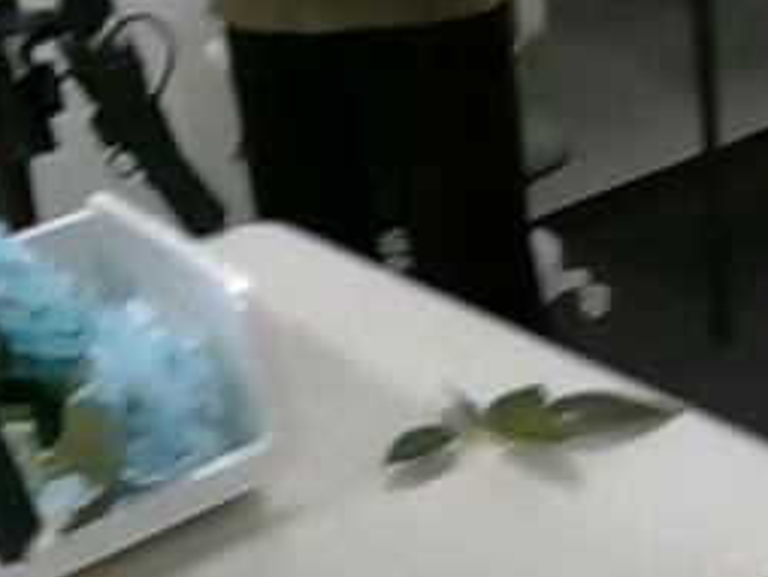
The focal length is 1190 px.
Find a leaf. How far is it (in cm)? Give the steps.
Position in the image: (591, 412)
Edges: (561, 417), (679, 408)
Apparent span = sqrt((679 - 561)^2 + (417 - 408)^2) = 118 px
Real span: about 6.3 cm
Distance = focal length * real span / apparent span = 1190 * 6.3 / 118 = 63.5 cm
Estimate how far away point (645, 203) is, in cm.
278.8
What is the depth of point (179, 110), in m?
2.261
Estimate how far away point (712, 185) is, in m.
2.087
